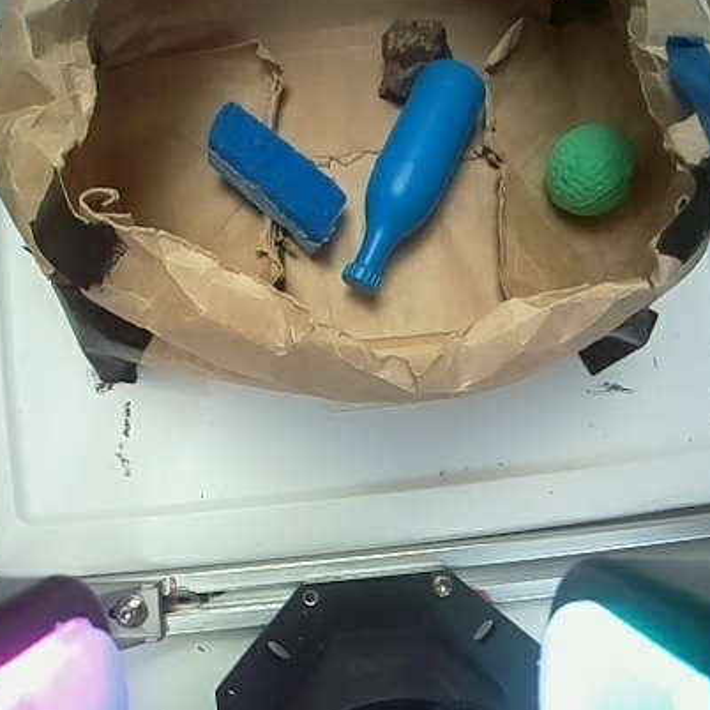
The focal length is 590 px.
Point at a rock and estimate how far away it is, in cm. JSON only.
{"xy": [414, 45], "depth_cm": 25.9}
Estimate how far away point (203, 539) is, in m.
0.274
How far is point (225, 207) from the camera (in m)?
0.282
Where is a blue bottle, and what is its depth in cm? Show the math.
Position in the image: (414, 170)
Edges: (355, 286), (466, 65)
Span in pixels = √((466 − 355)² + (286 − 65)²) = 247 px
Actual span ≈ 11.3 cm
Depth = focal length × actual span ÷ span in pixels = 590 × 11.3 ÷ 247 = 27.0 cm
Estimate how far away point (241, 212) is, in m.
0.280
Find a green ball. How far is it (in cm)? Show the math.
Position in the image: (590, 177)
Edges: (591, 124), (591, 214)
Span in pixels = 214 − 124 = 90 px
Actual span ≈ 3.9 cm
Depth = focal length × actual span ÷ span in pixels = 590 × 3.9 ÷ 90 = 25.6 cm
